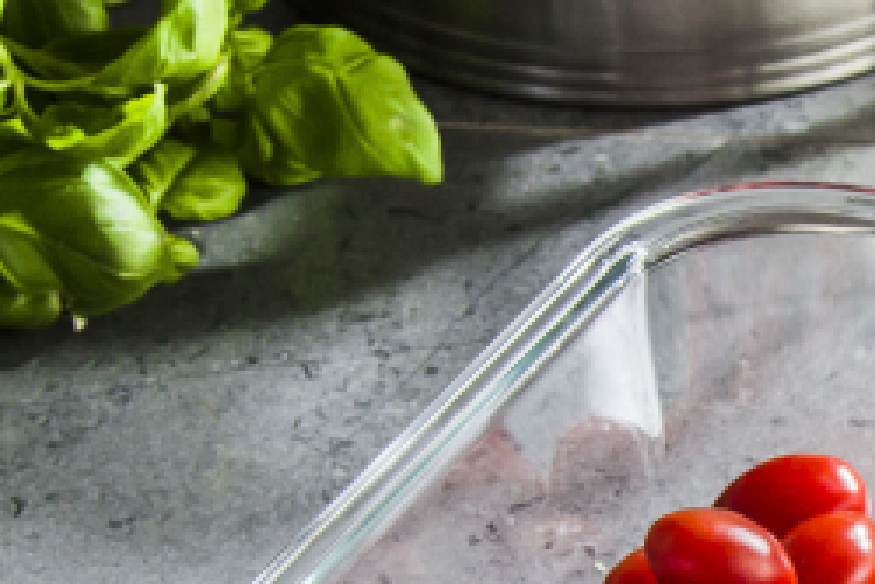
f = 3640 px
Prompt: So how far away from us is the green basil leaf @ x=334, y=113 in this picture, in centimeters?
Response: 65.5 cm.

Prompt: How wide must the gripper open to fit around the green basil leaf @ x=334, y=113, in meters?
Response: 0.035 m.

